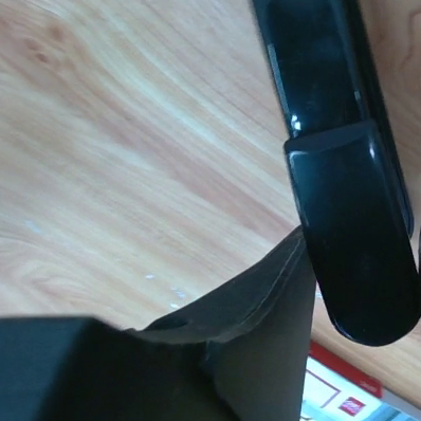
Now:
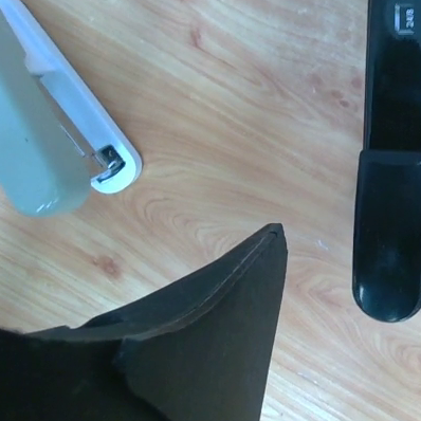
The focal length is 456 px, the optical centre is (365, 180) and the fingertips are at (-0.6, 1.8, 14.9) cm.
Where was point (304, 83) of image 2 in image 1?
out of view
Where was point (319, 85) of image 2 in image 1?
[6, 29]
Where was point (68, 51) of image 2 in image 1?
out of view
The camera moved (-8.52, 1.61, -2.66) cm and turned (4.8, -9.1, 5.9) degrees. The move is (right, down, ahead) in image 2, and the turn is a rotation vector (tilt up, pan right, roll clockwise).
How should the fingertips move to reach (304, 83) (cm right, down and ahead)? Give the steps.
In image 1: out of view, so can't triangulate
Depth by eye ≈ 21.2 cm
Right of the camera = (x - centre x) · depth / focal length = (304 - 365) · 21.2 / 456 = -2.8 cm
Down from the camera = (y - centre y) · depth / focal length = (83 - 180) · 21.2 / 456 = -4.5 cm
From the fingertips = (right, down, depth) - fingertips = (-2.8, -4.5, 21.2) - (-0.6, 1.8, 14.9) = (-2.2, -6.3, 6.3) cm
Between the fingers? no
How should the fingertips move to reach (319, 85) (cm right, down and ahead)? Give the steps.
In image 1: (6, 29)
Lens distortion: small
Without the rotation = (6, 29) rotated by (-4.8, 9.1, -5.9) degrees = (107, 113)
Parallax in x = 107 - 319 = -212 px
Pixels from centre = 107 - 365 = -258 px
Depth = (focal length · move right - pixels from centre · move ahead) / parallax = (456 · (-8.52) - (-258) · (-2.66)) / (-212) = (-3885.12 - 686.28) / (-212) = -4571.4 / (-212) = 21.6 cm
Right of the camera = (x - centre x) · depth / focal length = (319 - 365) · 21.6 / 456 = -2.2 cm
Down from the camera = (y - centre y) · depth / focal length = (85 - 180) · 21.6 / 456 = -4.5 cm
From the fingertips = (right, down, depth) - fingertips = (-2.2, -4.5, 21.6) - (-0.6, 1.8, 14.9) = (-1.6, -6.3, 6.7) cm
Between the fingers? no
